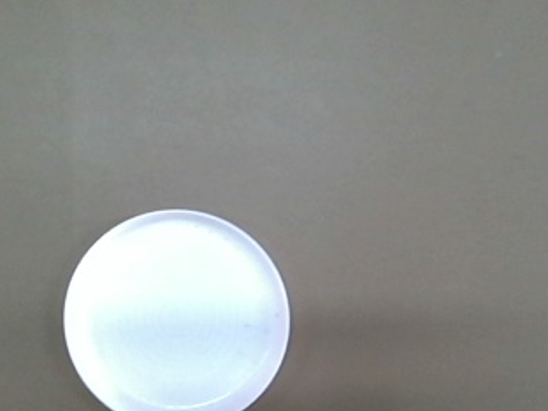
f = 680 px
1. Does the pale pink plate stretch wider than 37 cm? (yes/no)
No.
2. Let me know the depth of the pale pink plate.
57.5 cm.
